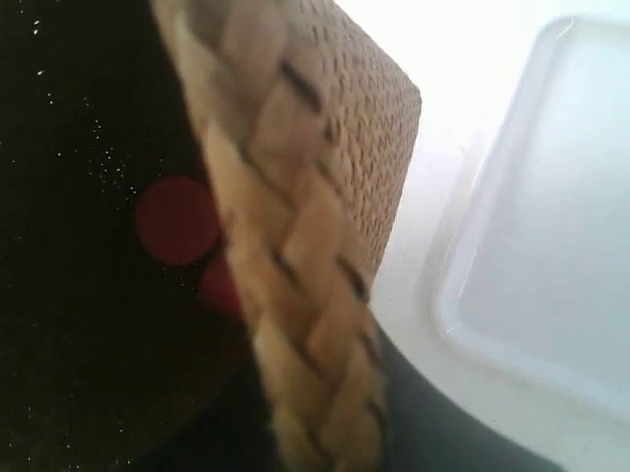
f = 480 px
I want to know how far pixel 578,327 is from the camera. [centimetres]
31.1 centimetres.
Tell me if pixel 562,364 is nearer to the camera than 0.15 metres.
No.
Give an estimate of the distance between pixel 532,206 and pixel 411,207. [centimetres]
8.0 centimetres.
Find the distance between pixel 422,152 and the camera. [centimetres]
36.4 centimetres.
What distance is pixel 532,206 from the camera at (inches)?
13.2 inches.
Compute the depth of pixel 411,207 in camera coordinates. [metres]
0.355 metres.
